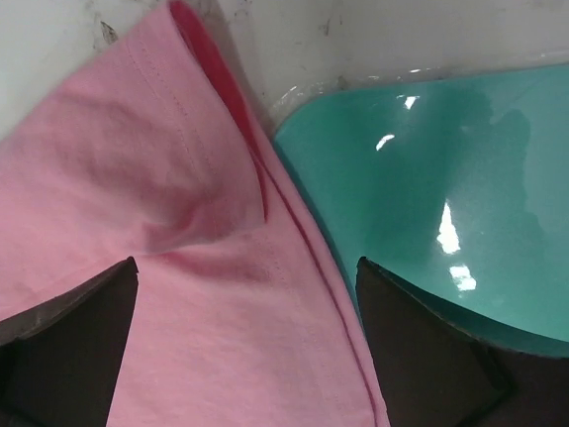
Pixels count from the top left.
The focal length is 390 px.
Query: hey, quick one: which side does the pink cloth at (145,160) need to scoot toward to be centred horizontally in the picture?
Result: Right.
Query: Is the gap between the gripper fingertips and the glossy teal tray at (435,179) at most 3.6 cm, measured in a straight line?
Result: No.
